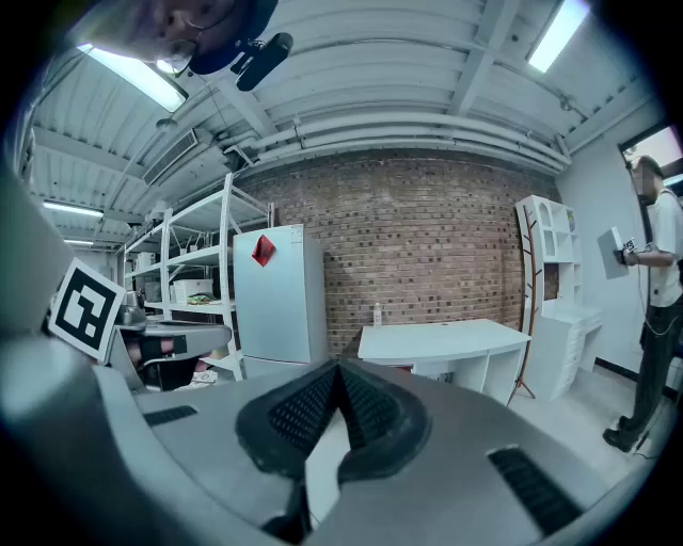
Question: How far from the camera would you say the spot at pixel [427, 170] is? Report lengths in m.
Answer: approx. 1.294 m

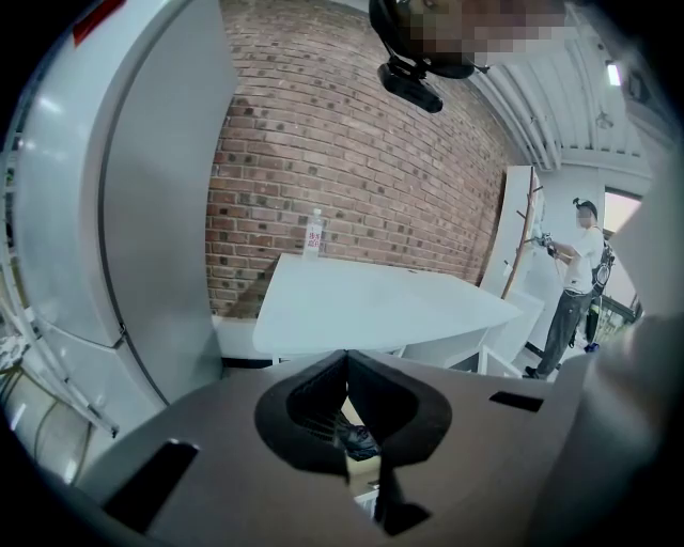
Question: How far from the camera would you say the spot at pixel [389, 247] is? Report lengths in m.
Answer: approx. 0.896 m

